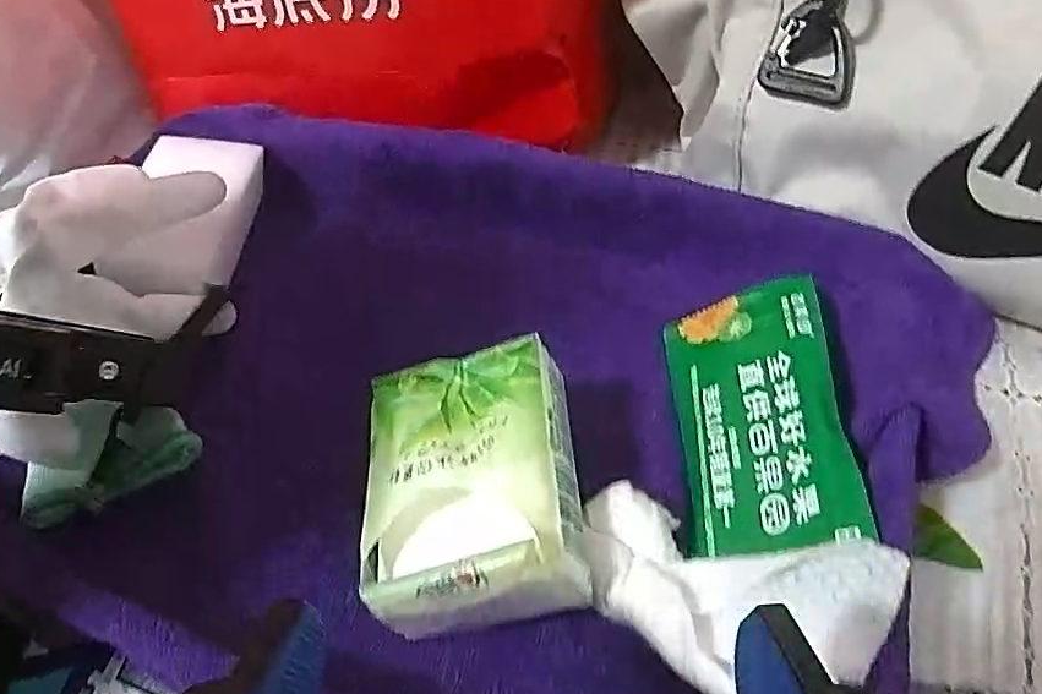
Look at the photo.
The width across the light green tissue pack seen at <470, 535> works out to 2.2 inches.
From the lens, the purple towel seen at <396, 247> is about 11.4 inches away.
